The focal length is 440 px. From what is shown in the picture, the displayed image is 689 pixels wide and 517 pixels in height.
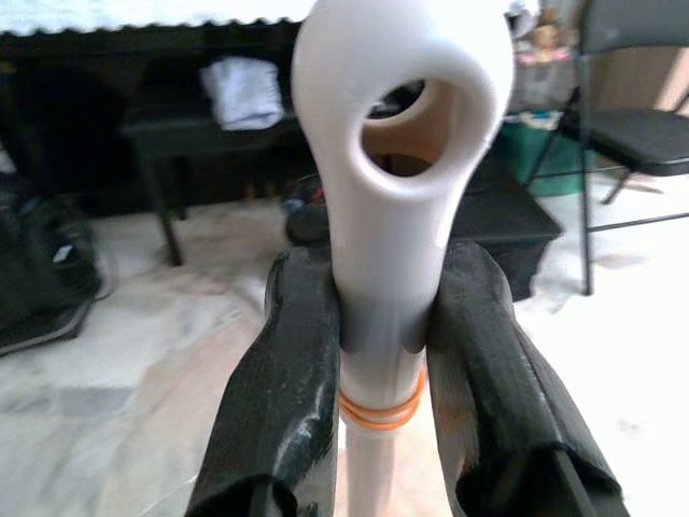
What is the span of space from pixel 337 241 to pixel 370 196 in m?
0.01

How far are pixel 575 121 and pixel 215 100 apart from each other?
93.4 centimetres

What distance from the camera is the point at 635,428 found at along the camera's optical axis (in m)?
0.91

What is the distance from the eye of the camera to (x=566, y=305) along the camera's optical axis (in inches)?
45.94

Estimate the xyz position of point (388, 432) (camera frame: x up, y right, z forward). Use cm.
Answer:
(-4.5, 1.0, 11.2)

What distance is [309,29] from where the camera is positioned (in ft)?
0.21

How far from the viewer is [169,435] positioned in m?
0.89

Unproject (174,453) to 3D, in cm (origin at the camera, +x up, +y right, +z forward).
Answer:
(-39.1, -34.7, 86.8)

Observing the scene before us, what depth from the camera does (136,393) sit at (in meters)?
0.96

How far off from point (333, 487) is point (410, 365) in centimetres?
3.4

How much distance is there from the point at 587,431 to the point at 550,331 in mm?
1154

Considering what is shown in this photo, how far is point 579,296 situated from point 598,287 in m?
0.08

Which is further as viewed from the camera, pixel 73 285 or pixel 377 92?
pixel 73 285

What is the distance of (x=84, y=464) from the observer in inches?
33.62

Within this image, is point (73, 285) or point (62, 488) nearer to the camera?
point (62, 488)

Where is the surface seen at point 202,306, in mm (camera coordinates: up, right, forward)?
(-130, -391, 1171)

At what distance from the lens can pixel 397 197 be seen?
2.46 inches

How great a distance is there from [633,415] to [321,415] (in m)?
1.11

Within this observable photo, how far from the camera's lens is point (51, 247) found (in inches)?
38.52

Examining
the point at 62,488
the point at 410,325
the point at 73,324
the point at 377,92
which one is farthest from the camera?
the point at 73,324

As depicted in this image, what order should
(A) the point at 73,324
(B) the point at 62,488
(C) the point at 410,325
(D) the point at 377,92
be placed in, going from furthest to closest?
(A) the point at 73,324 > (B) the point at 62,488 > (C) the point at 410,325 > (D) the point at 377,92

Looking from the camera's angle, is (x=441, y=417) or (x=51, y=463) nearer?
(x=441, y=417)

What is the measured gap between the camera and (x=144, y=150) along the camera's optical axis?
104.7 centimetres
